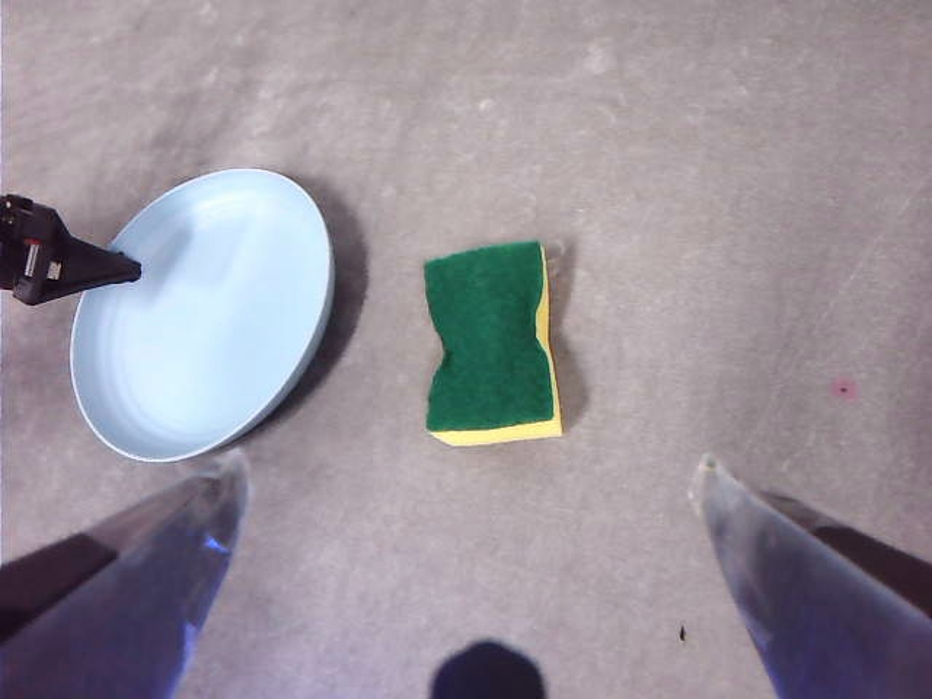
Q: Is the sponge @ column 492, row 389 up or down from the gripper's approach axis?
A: down
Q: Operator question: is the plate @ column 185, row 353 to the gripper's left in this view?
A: Yes.
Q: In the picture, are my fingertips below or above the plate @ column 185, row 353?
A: Below.
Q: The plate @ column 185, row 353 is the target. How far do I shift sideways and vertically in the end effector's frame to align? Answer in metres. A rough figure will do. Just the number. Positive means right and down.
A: [-0.19, 0.09]
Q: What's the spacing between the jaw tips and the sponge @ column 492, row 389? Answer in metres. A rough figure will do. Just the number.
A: 0.19
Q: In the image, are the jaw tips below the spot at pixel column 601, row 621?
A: No.
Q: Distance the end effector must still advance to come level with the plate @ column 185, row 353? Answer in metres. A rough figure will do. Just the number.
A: 0.29
